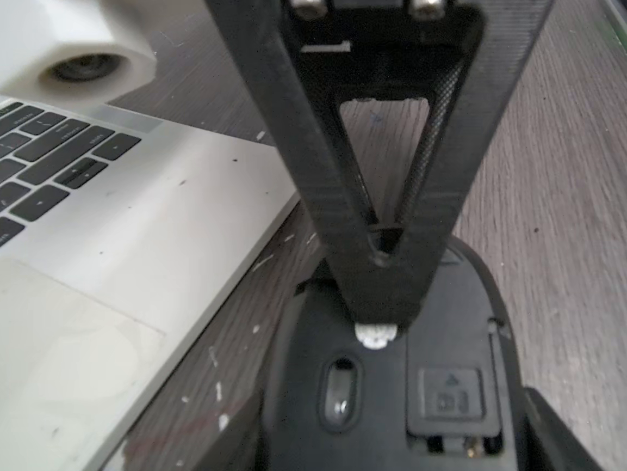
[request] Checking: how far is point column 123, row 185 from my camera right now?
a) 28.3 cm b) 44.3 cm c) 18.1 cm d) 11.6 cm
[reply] c
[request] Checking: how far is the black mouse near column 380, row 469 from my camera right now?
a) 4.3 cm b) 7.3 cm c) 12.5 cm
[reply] b
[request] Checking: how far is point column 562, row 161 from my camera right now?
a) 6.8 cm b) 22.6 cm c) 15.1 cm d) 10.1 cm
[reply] c
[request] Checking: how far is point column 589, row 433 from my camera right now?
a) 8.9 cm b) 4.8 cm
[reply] a
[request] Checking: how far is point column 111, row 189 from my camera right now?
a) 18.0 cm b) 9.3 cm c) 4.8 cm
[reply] a
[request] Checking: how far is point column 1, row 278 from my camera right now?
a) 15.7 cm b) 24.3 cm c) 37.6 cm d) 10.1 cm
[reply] a
